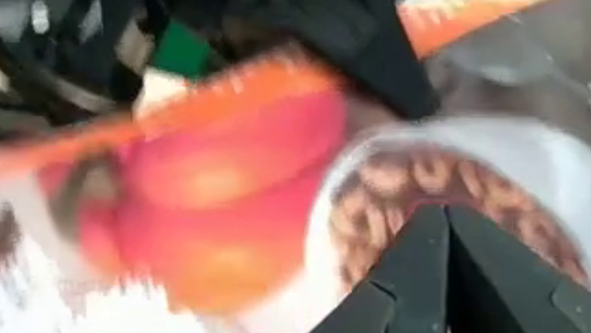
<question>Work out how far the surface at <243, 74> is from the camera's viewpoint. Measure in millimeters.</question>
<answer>196 millimeters from the camera.</answer>
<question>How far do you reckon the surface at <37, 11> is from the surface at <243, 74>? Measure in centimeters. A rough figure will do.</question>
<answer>My estimate is 7 centimeters.</answer>
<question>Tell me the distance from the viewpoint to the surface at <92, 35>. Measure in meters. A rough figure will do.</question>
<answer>0.21 meters, roughly.</answer>
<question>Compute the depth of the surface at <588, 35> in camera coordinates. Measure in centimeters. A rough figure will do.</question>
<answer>21 centimeters.</answer>
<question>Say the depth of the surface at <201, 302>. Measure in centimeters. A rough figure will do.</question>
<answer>About 18 centimeters.</answer>
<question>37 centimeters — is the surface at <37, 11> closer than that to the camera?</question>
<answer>Yes</answer>
